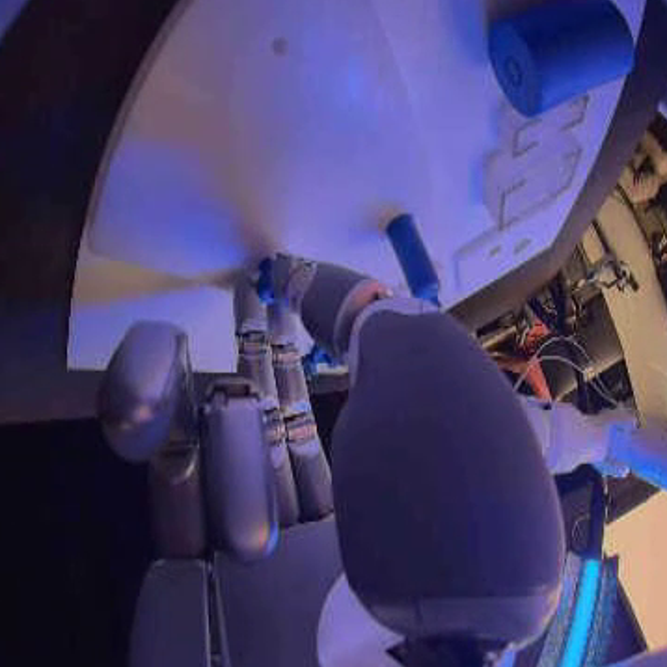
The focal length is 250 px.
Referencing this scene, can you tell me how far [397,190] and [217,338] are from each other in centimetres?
14.3

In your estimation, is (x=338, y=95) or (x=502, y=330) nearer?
(x=338, y=95)

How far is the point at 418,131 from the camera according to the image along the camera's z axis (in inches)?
3.84

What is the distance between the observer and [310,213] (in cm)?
11.9

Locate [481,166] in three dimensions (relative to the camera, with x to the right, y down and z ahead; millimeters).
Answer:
(88, -83, 125)

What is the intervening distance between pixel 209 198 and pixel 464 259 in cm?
21.4

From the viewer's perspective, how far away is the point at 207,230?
0.329 ft

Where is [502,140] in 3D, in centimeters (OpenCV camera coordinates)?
(9.2, -8.9, 10.7)

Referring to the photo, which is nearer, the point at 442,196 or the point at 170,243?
the point at 170,243

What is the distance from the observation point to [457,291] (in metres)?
0.302

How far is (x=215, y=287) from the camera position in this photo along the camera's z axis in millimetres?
131

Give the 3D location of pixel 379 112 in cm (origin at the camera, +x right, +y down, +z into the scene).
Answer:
(1.7, -7.1, 8.6)

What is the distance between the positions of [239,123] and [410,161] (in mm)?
81

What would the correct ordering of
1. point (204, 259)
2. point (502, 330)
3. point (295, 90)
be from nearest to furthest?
point (295, 90) < point (204, 259) < point (502, 330)

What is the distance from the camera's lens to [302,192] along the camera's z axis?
0.350 ft

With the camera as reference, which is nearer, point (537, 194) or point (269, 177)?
point (269, 177)

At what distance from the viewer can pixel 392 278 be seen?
206 millimetres

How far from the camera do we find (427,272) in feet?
0.386

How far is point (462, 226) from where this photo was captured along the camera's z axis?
0.575 ft

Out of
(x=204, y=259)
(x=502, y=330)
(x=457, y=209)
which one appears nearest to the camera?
(x=204, y=259)

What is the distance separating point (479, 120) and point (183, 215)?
0.140 m

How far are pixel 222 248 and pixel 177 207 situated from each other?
0.030m

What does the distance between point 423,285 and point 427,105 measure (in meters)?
0.067
